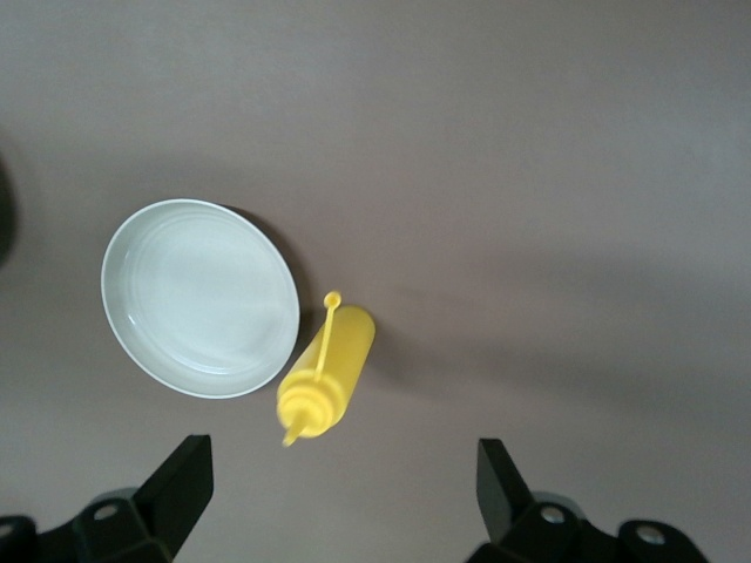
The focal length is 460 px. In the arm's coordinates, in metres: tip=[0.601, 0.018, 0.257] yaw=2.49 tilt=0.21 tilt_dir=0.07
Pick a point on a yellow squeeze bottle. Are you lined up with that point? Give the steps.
Yellow squeeze bottle: at (313, 393)
Going straight down, the gripper lands at: (408, 277)
Gap right in the picture ≈ -0.049 m
Gap up in the picture ≈ -0.045 m
Picture right, in the arm's axes = (cos(yaw), sin(yaw)) = (cos(2.49), sin(2.49)) = (-0.795, 0.606)
Picture up, in the arm's axes = (-sin(yaw), cos(yaw)) = (-0.606, -0.795)
Move = gap right × picture right + gap up × picture up = -0.049 × (-0.795, 0.606) + (-0.045) × (-0.606, -0.795) = (0.066, 0.006) m
Goal = tip + move = (0.601, 0.018) + (0.066, 0.006) = (0.667, 0.024) m
Length of the move = √(0.066² + 0.006²) = 0.066 m
Lined up (within 0.02 m)? 0.066 ≥ 0.02, so no
